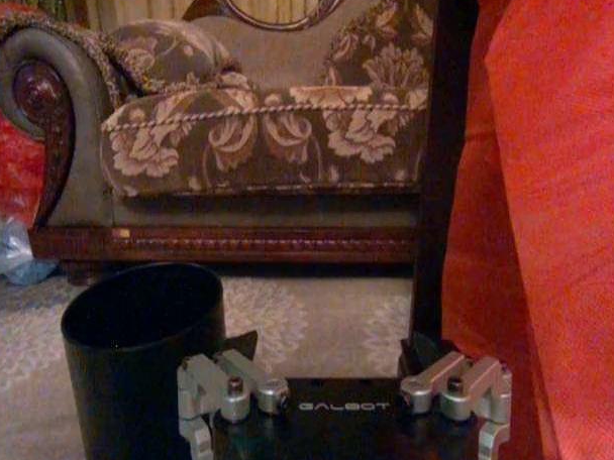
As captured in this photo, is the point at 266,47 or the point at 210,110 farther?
the point at 266,47

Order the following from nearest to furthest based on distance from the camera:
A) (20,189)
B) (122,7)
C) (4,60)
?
(4,60), (20,189), (122,7)

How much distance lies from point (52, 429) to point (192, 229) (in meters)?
0.516

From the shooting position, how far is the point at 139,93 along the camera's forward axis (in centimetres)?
102.8

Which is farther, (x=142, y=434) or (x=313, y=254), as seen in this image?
(x=313, y=254)

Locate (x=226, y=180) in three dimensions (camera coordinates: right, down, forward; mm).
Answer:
(-224, -105, 928)

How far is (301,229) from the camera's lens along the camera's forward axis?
1047mm

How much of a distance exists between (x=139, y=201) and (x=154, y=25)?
43.2cm

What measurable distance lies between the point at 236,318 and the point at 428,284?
21.90 inches

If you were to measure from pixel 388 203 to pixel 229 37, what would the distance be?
1192 mm

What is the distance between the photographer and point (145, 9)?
2.324m

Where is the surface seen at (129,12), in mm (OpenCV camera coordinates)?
(-1243, -1147, 2329)

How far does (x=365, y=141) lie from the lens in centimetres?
89.9

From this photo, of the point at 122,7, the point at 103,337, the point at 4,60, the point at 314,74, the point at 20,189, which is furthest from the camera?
the point at 122,7

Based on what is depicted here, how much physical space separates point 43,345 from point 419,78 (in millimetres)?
1496

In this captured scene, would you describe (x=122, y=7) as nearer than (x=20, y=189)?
No

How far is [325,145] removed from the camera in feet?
2.964

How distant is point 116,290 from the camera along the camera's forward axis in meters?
0.562

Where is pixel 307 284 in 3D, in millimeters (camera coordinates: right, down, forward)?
(3, 138, 1103)

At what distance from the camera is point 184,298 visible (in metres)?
0.612

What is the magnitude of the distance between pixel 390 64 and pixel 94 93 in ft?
3.677

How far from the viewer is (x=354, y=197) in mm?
1016

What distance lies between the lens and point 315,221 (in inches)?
41.10
